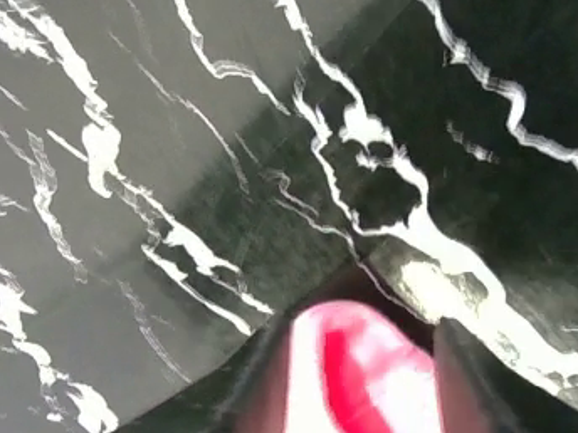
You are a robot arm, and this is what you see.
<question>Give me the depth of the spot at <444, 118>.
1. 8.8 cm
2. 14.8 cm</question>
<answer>2</answer>
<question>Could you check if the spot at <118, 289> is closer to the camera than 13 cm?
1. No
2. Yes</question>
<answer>1</answer>
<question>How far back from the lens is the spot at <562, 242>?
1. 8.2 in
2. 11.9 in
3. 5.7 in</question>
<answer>3</answer>
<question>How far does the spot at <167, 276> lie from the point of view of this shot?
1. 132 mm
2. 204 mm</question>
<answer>2</answer>
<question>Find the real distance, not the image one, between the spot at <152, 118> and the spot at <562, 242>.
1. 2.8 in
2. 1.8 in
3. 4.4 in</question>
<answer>3</answer>
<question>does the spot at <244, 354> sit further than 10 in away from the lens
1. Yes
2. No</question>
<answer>2</answer>
